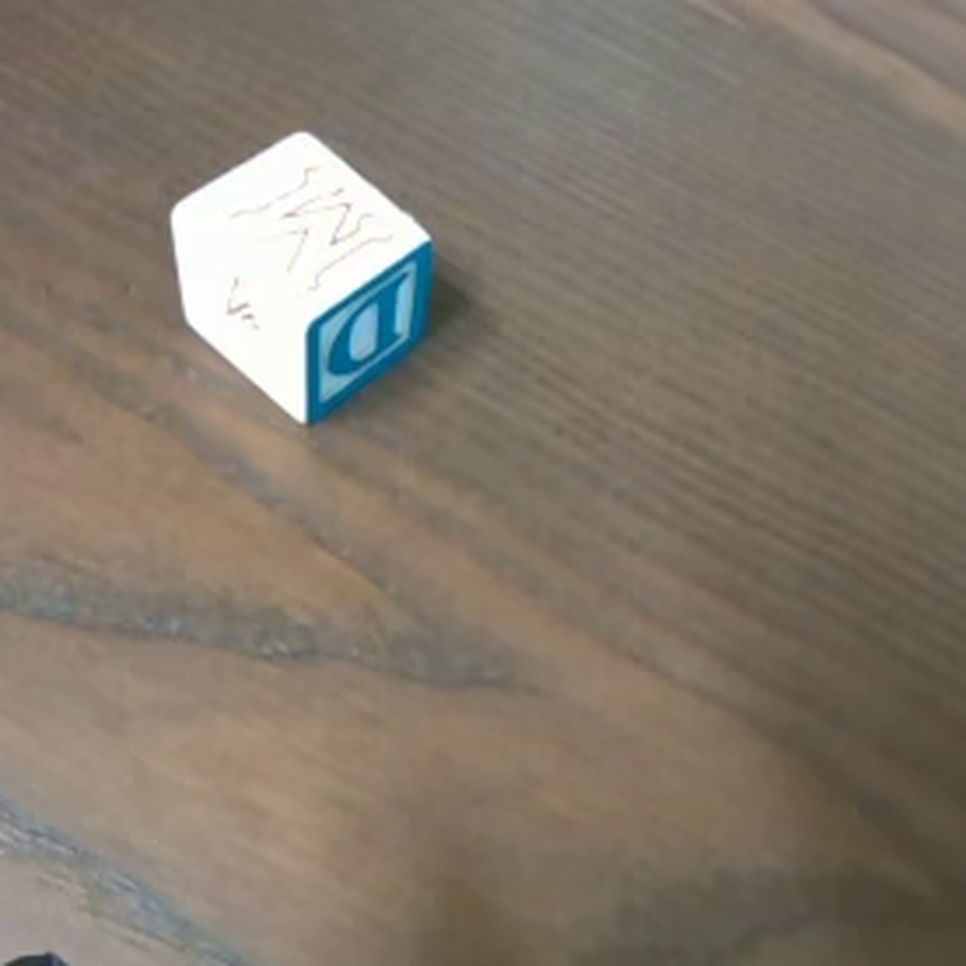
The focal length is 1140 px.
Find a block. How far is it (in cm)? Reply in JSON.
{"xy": [302, 257], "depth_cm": 17.7}
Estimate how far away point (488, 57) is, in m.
0.25
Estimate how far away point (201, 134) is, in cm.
22.2
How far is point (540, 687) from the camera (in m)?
0.19
